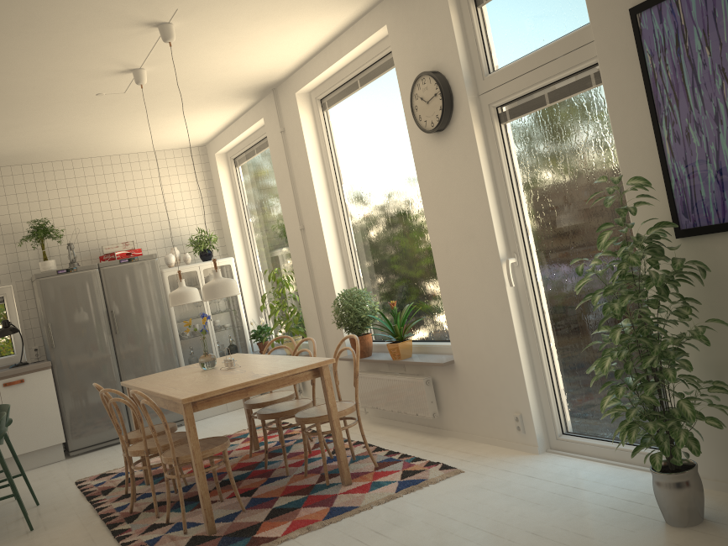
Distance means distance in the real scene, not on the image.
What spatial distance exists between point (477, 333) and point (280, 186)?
2.92 meters

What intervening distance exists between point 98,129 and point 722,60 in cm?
545

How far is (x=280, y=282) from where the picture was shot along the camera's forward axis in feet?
25.2

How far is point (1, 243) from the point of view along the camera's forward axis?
7.40 metres

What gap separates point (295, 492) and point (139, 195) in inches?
182

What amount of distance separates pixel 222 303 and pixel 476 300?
405 centimetres

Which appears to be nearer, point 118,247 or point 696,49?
point 696,49

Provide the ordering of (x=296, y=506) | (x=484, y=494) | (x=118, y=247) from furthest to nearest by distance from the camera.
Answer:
1. (x=118, y=247)
2. (x=296, y=506)
3. (x=484, y=494)

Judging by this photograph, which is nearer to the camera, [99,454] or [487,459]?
[487,459]

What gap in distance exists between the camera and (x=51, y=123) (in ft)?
20.3

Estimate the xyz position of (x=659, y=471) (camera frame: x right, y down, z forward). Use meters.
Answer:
(1.20, 0.80, 3.02)

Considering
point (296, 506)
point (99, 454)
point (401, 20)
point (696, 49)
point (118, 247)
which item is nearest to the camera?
point (696, 49)

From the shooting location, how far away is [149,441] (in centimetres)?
479

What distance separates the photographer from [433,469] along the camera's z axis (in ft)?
14.3

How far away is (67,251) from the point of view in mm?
7671

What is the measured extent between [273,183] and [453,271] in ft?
10.6

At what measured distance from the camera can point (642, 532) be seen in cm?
296

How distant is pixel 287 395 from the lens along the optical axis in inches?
216

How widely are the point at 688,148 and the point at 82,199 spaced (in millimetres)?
6390

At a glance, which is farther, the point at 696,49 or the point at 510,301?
the point at 510,301

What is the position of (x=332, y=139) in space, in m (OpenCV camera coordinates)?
(-0.26, -1.10, 6.10)

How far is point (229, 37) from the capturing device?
4.90 meters

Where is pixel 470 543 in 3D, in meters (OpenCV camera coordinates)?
(0.46, 1.16, 3.21)
